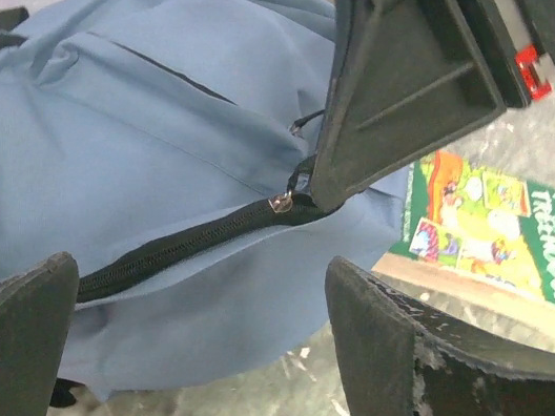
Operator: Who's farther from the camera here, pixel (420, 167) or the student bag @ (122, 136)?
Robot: Pixel (420, 167)
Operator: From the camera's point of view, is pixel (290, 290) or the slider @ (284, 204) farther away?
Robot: Pixel (290, 290)
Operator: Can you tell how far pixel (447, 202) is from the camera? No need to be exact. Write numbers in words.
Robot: Four hundred seven millimetres
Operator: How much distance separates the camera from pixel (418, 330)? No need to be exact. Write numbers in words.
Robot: Ninety millimetres
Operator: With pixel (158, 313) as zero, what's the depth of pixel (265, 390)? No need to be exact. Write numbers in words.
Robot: Ninety millimetres
